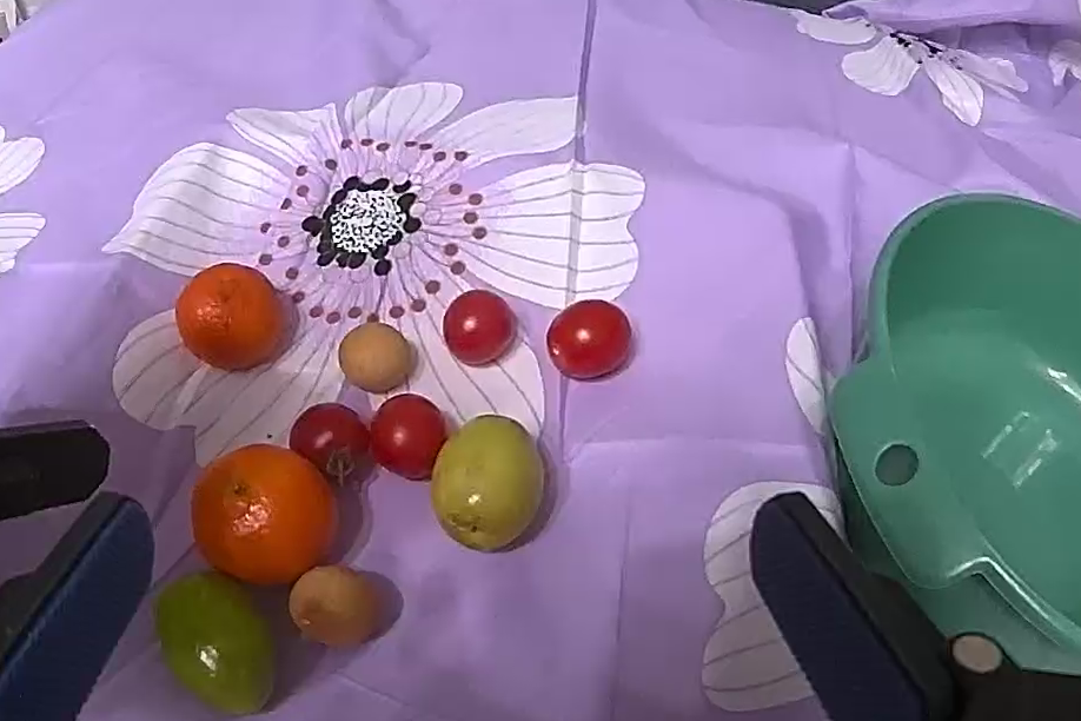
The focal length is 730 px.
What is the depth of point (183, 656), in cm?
17.1
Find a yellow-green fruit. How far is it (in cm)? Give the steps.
Position in the image: (486, 478)
Endpoints: (444, 527), (532, 439)
Apparent size = √((532 - 444)² + (527 - 439)²) = 124 px
Physical size ≈ 3.9 cm
Distance from the camera = focal length · physical size / apparent size = 730 · 3.9 / 124 = 23.0 cm
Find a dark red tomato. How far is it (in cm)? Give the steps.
Position in the image: (590, 339)
Endpoints: (550, 352), (630, 326)
Apparent size = √((630 - 550)² + (352 - 326)²) = 84 px
Physical size ≈ 3.1 cm
Distance from the camera = focal length · physical size / apparent size = 730 · 3.1 / 84 = 26.9 cm
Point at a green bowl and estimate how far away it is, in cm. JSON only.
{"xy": [1048, 441], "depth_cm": 23.1}
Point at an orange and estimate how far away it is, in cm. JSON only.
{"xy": [257, 504], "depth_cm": 19.6}
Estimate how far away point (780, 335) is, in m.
0.250
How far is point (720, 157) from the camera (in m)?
0.361
